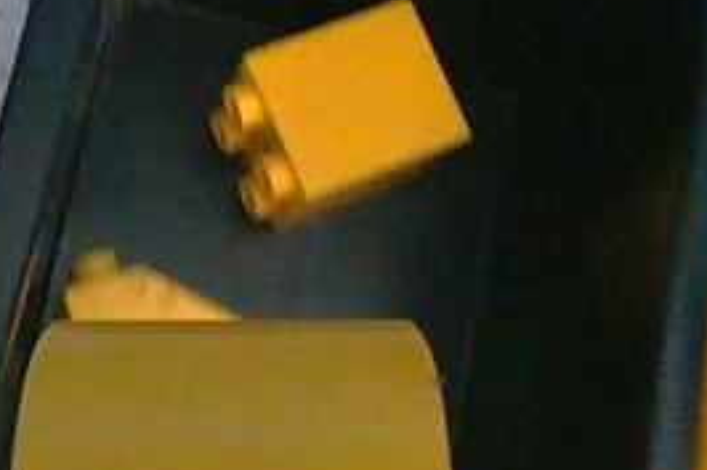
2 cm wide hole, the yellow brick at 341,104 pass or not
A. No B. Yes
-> A
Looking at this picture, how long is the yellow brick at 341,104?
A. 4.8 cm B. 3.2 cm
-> A
